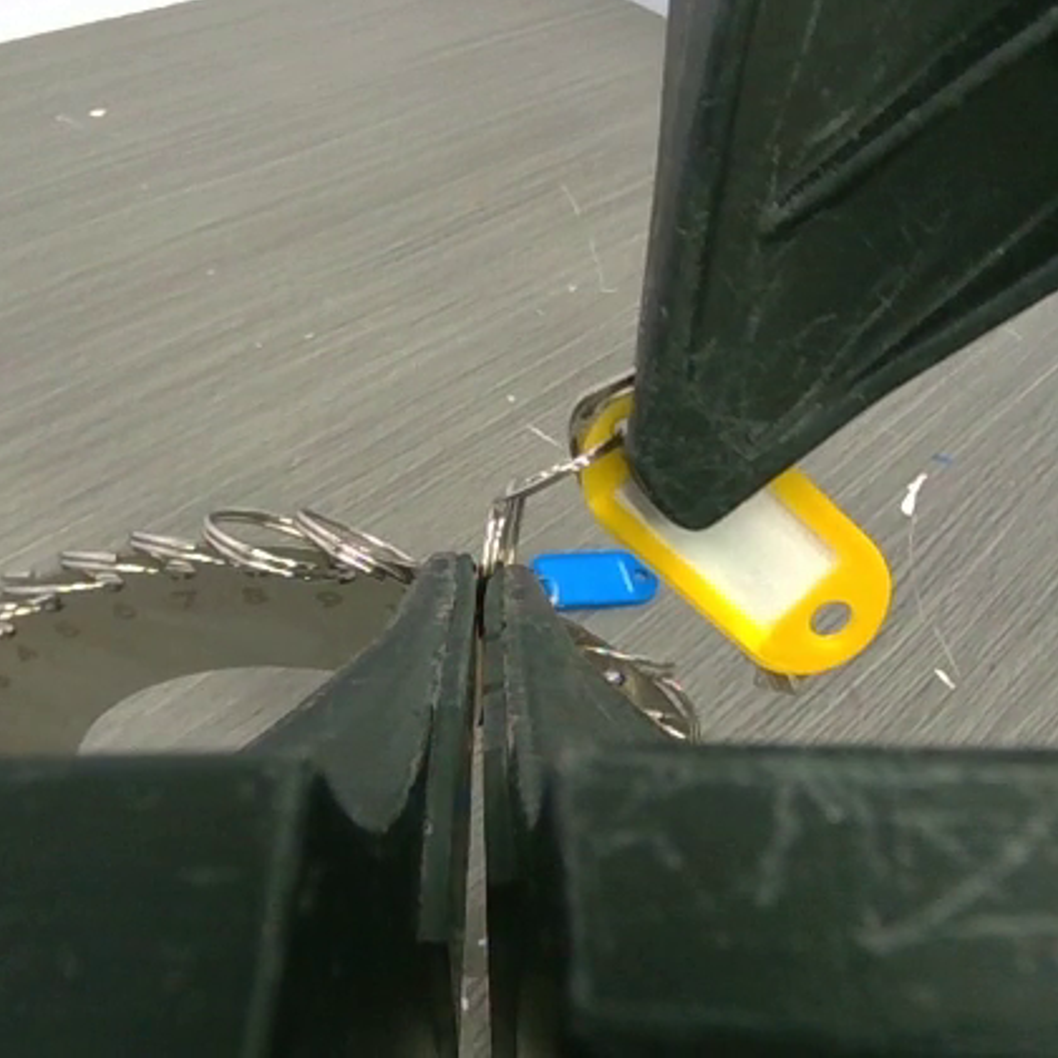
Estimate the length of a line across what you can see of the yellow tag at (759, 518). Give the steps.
Actual span: about 2.1 cm
Endpoints: (688, 599), (800, 473)
Span in the image = sqrt((800 - 688)^2 + (599 - 473)^2) = 169 px
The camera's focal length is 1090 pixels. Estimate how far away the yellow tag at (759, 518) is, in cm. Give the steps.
Distance from the camera = focal length * actual span / span in the image = 1090 * 2.1 / 169 = 13.5 cm
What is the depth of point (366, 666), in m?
0.104
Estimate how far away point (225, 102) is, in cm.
60.9
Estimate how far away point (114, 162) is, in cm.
55.0
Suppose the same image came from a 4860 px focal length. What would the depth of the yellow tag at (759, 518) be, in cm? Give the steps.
Distance from the camera = focal length * actual span / span in the image = 4860 * 2.1 / 169 = 60.4 cm
